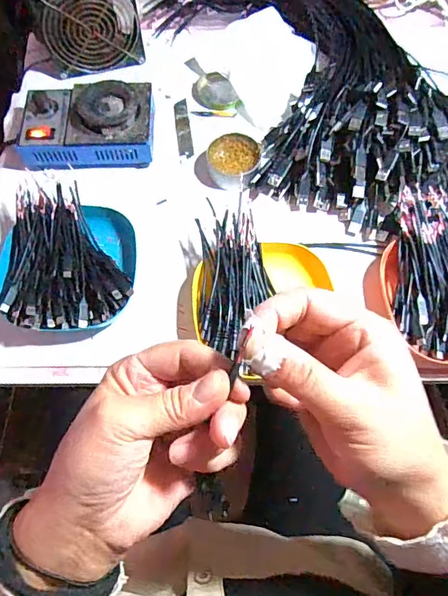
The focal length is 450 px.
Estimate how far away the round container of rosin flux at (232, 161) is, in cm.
52.9
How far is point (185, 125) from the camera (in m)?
0.56
